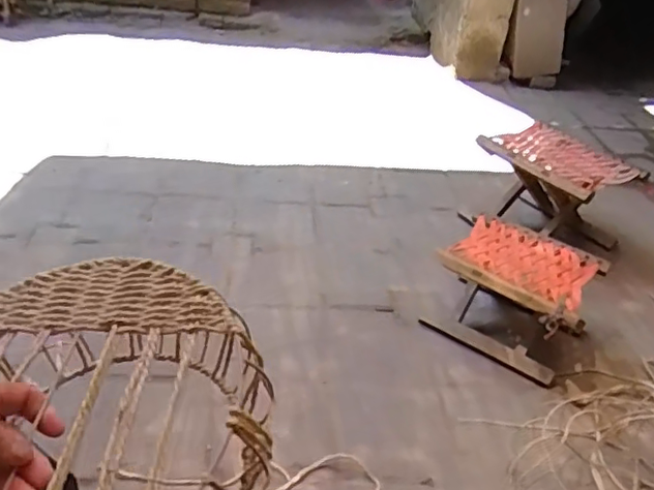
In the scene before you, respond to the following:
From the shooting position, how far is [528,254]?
4.063ft

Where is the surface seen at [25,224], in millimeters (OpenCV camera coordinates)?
(-729, -49, 1474)

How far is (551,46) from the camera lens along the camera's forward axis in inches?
99.93

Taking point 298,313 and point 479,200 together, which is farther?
point 479,200

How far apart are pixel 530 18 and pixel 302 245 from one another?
1.576 m

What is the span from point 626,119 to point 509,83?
18.92 inches

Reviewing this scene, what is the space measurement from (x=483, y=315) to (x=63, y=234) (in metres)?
1.008

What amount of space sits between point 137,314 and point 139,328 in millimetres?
18

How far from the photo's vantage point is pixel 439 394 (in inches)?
45.27

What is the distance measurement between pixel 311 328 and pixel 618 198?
112.0cm

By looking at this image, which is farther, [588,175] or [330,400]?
[588,175]

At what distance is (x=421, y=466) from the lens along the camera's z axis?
1025 mm

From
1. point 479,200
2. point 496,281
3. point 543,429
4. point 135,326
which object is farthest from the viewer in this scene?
point 479,200

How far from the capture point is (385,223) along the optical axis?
160.4 centimetres

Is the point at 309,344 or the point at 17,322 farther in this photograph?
the point at 309,344

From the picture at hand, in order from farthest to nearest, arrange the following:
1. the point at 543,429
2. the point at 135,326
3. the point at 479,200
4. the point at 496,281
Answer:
the point at 479,200 > the point at 496,281 > the point at 543,429 > the point at 135,326

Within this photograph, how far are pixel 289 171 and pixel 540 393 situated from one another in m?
0.907

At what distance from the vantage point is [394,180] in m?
1.758

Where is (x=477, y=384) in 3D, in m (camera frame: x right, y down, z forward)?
(0.286, 0.265, 1.190)

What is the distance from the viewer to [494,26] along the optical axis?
246.4 centimetres

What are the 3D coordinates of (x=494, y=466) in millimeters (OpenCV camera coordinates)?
(278, 369, 1045)

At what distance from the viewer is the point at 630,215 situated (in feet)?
6.170

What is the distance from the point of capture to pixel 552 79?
2645 mm
